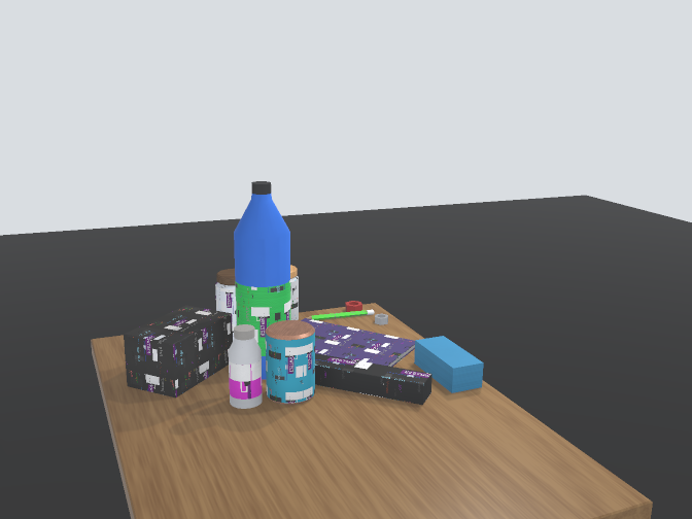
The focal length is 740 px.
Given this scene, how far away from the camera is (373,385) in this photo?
1.128 metres

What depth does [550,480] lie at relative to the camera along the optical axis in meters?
0.906

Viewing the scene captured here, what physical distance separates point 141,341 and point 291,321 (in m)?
0.227

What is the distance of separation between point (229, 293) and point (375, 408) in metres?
0.347

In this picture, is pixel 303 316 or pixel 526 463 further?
pixel 303 316

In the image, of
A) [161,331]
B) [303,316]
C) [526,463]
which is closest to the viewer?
[526,463]

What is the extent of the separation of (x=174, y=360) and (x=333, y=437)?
0.273 m

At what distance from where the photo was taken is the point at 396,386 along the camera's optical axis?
1112mm

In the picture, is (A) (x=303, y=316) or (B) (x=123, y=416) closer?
(B) (x=123, y=416)

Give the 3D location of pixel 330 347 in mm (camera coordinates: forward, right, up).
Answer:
(1296, -28, -155)

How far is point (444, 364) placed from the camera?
1157mm

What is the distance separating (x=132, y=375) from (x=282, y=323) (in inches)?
9.76

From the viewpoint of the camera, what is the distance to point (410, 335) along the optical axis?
1382mm

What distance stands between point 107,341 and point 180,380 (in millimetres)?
280

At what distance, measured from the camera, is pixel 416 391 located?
3.613 ft

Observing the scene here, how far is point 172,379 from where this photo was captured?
1.117 meters

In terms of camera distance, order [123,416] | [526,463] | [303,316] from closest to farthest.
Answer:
[526,463] < [123,416] < [303,316]

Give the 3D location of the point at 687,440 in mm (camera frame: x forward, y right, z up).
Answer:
(2520, 1197, -634)

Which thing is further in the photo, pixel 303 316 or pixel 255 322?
pixel 303 316

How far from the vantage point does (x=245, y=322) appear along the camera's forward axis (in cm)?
117.2

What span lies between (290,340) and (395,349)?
277 millimetres

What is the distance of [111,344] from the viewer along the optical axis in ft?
4.357

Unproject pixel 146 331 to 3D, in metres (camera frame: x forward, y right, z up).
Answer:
(1.150, -0.306, -0.110)
